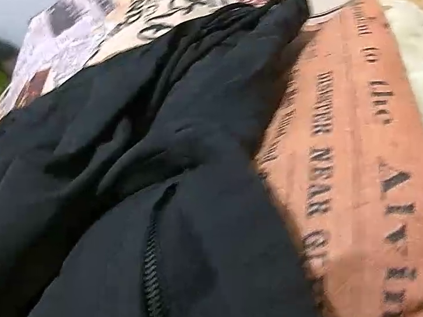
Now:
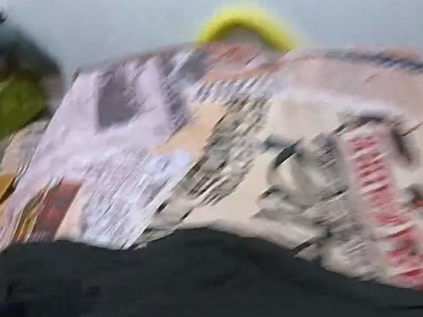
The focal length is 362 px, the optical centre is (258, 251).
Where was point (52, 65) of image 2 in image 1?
[10, 46]
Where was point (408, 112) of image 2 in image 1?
out of view
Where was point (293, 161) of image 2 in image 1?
out of view
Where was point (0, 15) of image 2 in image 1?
out of view
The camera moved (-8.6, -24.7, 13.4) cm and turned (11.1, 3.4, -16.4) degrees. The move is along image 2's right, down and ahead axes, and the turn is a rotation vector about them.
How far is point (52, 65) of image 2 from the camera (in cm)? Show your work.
In image 1: (10, 46)
Lens distortion: too large to triangulate
Depth ≈ 125.5 cm
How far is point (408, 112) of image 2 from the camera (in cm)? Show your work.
In image 1: out of view, so can't triangulate
Depth ≈ 43.4 cm
